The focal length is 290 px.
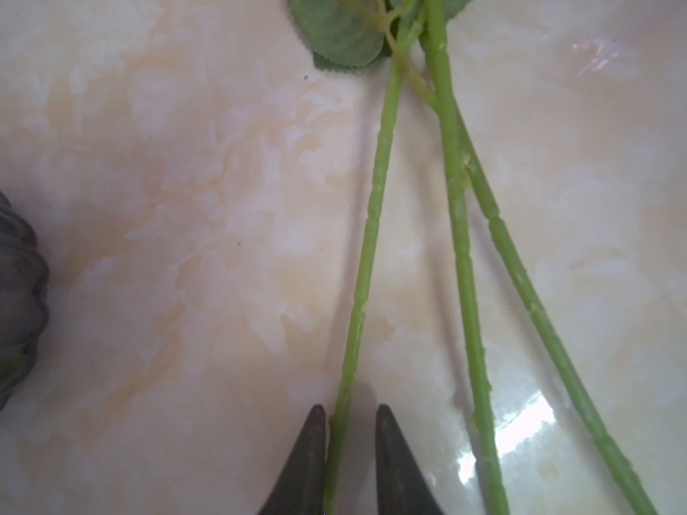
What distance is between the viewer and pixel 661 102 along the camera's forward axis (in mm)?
98

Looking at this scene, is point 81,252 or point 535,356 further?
point 81,252

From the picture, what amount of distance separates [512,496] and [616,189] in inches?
4.03

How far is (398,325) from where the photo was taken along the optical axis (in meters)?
0.101

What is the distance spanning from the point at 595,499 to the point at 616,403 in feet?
0.096

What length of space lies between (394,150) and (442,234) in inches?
1.33

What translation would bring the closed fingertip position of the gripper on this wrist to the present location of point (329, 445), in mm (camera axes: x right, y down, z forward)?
(-6, 10, 5)

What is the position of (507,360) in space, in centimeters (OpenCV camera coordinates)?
(5.6, 3.2, 9.6)

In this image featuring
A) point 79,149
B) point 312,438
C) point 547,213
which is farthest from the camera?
point 79,149

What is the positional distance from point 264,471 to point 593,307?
4.88 inches

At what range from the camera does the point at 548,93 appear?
0.102 m

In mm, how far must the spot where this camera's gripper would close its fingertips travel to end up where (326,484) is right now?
24

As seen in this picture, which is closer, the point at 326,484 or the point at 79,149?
the point at 326,484

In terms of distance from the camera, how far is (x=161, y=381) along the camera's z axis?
10.8cm

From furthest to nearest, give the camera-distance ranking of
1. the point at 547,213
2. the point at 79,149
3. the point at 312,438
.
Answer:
1. the point at 79,149
2. the point at 547,213
3. the point at 312,438

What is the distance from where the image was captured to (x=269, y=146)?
111 millimetres

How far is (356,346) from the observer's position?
102 mm

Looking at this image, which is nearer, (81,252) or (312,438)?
(312,438)

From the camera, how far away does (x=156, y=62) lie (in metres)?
0.119

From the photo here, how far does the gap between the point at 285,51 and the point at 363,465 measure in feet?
0.480

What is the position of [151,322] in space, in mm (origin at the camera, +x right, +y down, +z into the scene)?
(-72, 23, 110)

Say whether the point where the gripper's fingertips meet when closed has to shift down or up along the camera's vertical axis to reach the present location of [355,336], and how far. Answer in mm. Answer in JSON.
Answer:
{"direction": "up", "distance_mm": 25}

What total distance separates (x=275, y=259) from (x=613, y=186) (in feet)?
0.397

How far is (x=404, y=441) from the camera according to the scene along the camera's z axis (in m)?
0.075

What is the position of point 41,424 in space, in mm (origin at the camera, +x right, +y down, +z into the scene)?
(-114, 59, 112)

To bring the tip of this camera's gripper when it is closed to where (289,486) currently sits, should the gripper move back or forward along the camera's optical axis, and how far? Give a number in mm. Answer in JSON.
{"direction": "back", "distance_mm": 31}

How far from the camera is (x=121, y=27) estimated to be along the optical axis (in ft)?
0.402
